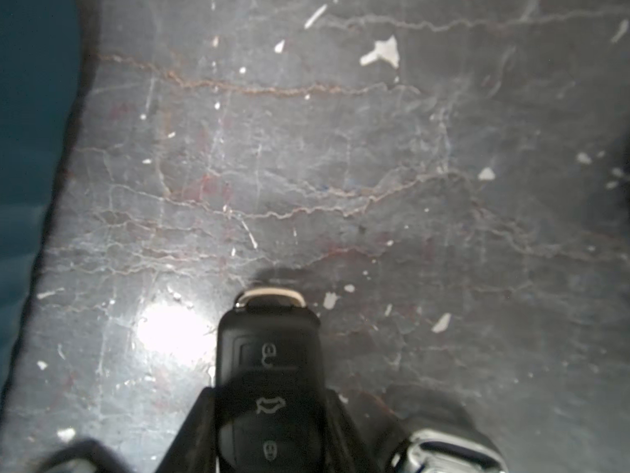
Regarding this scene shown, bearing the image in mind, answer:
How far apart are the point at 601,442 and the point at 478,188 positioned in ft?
0.287

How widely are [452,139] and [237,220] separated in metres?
0.070

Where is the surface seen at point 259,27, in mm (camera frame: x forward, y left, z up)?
(84, 17, 59)

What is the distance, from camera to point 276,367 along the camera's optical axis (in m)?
0.082

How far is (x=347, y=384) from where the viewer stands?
3.82 inches

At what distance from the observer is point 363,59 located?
8.7 centimetres

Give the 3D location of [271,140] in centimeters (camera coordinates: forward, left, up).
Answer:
(8.8, 1.4, 2.8)

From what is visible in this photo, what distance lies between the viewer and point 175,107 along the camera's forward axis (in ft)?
0.278

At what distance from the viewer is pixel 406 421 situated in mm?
97

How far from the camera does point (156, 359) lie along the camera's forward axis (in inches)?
3.60

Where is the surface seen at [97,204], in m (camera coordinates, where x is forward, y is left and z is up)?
(0.086, 0.075, 0.010)

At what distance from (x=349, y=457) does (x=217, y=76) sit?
0.103 metres

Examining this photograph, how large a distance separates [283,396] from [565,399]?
9.2cm

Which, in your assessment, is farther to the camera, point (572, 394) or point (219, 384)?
point (572, 394)

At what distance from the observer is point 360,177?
0.091 meters

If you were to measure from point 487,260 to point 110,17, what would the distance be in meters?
0.138

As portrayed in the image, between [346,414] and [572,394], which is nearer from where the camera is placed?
[346,414]

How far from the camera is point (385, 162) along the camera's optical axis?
91 millimetres

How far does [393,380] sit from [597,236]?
73mm

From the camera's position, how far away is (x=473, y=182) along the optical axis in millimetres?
94
